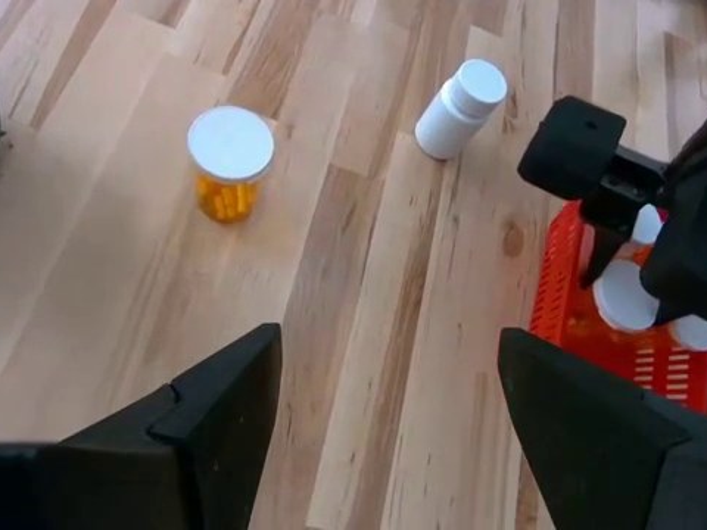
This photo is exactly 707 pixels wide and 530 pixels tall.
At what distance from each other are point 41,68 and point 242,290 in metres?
0.20

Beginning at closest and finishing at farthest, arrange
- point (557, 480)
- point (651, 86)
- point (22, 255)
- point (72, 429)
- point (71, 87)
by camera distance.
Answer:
point (557, 480)
point (72, 429)
point (22, 255)
point (71, 87)
point (651, 86)

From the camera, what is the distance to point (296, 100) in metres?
0.35

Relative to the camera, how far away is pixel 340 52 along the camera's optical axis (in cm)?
38.1

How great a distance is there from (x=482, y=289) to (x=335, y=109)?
173 mm

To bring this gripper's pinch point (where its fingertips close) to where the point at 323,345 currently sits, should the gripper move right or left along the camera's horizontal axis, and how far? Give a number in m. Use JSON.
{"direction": "left", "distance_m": 0.029}

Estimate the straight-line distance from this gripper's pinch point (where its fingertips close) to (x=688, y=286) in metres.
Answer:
0.15

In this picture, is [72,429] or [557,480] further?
[72,429]

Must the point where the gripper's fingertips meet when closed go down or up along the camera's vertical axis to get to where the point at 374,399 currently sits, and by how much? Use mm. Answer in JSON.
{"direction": "down", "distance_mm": 64}

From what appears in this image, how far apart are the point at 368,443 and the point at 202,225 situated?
0.17 m

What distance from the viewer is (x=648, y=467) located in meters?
0.06

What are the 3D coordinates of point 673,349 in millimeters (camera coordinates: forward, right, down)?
(321, 218, 58)

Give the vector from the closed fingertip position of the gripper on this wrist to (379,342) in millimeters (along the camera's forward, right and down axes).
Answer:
(201, 7, 30)

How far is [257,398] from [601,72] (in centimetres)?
50.6

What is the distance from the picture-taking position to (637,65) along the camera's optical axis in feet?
1.59

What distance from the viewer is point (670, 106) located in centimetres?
47.9

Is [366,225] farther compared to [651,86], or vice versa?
[651,86]

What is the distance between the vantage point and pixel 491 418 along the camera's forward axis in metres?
0.32

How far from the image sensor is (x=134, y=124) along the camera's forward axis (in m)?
0.31

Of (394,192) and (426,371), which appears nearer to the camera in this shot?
(426,371)

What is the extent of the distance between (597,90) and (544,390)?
0.46m

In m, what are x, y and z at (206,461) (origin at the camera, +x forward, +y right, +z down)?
(0.065, -0.020, 0.027)

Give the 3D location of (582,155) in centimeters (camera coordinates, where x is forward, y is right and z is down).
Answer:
(24.4, 11.7, -5.6)

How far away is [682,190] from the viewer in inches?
8.34

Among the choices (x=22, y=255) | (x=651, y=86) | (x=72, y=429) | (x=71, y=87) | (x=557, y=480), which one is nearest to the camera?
(x=557, y=480)

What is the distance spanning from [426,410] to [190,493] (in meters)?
0.26

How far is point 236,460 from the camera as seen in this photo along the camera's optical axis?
77 millimetres
